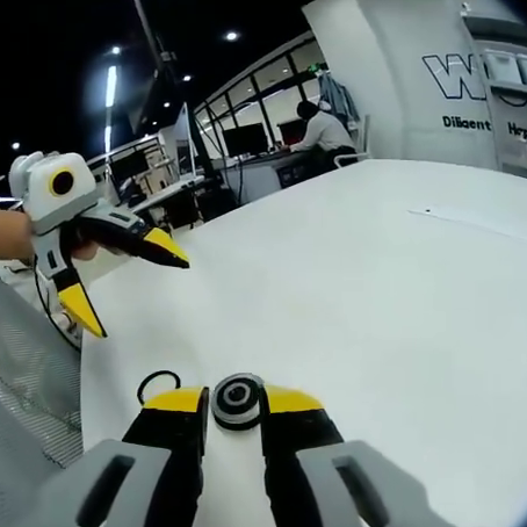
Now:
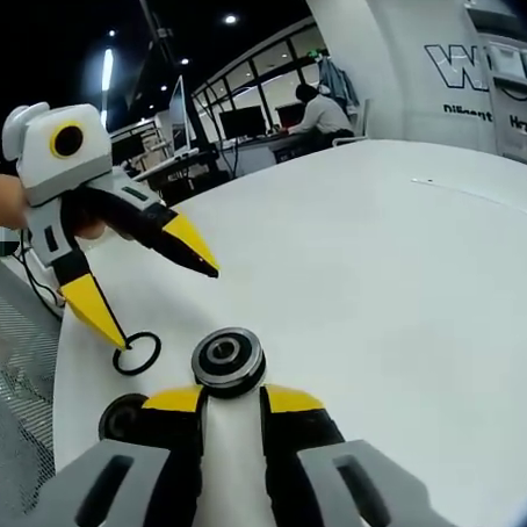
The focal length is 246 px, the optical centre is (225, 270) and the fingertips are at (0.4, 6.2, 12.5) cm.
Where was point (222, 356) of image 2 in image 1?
[236, 399]
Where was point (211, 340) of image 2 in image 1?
[226, 384]
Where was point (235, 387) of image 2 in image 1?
[247, 422]
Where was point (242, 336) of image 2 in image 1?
[251, 380]
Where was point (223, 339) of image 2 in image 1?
[236, 384]
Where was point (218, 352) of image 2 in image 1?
[232, 394]
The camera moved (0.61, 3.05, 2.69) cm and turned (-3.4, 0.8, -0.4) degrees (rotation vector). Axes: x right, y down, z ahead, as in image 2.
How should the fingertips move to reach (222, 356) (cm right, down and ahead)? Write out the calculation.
In image 1: (236, 399)
Lens distortion: too large to triangulate
Depth ≈ 13.1 cm
Right of the camera ≈ -0.2 cm
Down from the camera ≈ 4.8 cm
From the fingertips = (right, down, depth) - fingertips = (-0.2, 4.8, 13.1) - (0.4, 6.2, 12.5) = (-0.6, -1.4, 0.6) cm
Between the fingers? maybe
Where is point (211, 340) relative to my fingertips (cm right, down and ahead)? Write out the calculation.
In image 1: (226, 384)
Lens distortion: too large to triangulate
Depth ≈ 14.4 cm
Right of the camera = (x - centre x) × depth / focal length = (211 - 225) × 14.4 / 246 = -0.8 cm
Down from the camera = (y - centre y) × depth / focal length = (340 - 270) × 14.4 / 246 = 4.1 cm
From the fingertips = (right, down, depth) - fingertips = (-0.8, 4.1, 14.4) - (0.4, 6.2, 12.5) = (-1.2, -2.1, 1.9) cm
Between the fingers? no
